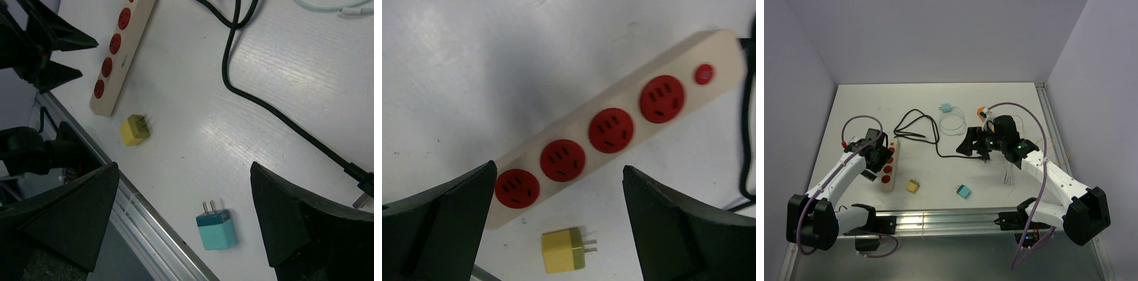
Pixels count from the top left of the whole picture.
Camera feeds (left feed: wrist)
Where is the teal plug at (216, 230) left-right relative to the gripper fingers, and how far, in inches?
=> Right by 1.4 in
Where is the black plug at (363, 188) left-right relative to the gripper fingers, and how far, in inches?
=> Right by 6.1 in
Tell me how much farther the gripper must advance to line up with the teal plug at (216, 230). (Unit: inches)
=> 0.7 in
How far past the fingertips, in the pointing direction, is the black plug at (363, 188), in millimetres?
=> 14 mm
